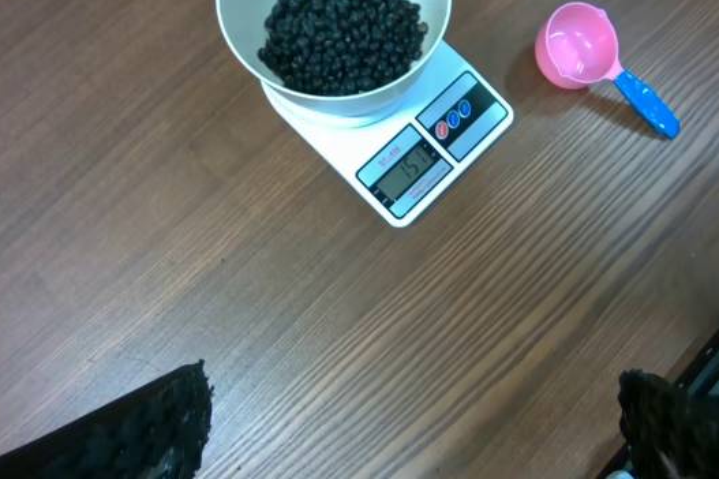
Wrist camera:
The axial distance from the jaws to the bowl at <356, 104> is 25 cm.
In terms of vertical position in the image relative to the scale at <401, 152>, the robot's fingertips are further down.
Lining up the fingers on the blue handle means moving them 19 cm to the right and 1 cm up.
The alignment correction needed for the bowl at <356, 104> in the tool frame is 5 cm to the left and 2 cm up.
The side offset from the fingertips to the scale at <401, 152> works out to 2 cm to the left.
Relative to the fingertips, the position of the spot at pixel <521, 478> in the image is lower.
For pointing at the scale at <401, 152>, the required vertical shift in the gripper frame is down.
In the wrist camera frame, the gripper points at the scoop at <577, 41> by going up.
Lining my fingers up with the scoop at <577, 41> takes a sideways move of 14 cm to the right.
